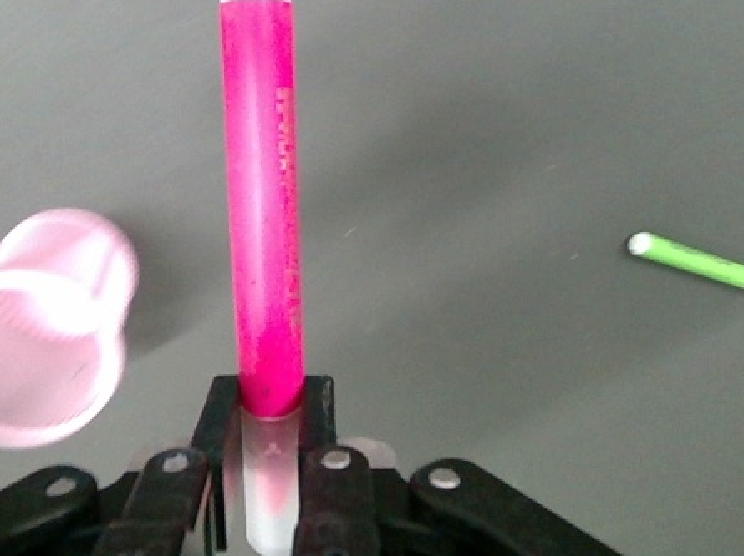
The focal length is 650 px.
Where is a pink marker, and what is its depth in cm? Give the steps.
Location: (254, 5)
Edge pixels: (229, 194), (296, 192)
Size in pixels = √((296 - 229)² + (194 - 192)²) = 67 px
Physical size ≈ 1.4 cm
Depth = focal length × physical size / size in pixels = 650 × 1.4 / 67 = 13.6 cm
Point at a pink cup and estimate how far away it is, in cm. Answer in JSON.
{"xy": [17, 356], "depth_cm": 36.0}
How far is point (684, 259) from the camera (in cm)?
44.3
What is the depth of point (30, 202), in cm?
37.6
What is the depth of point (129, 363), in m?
0.418
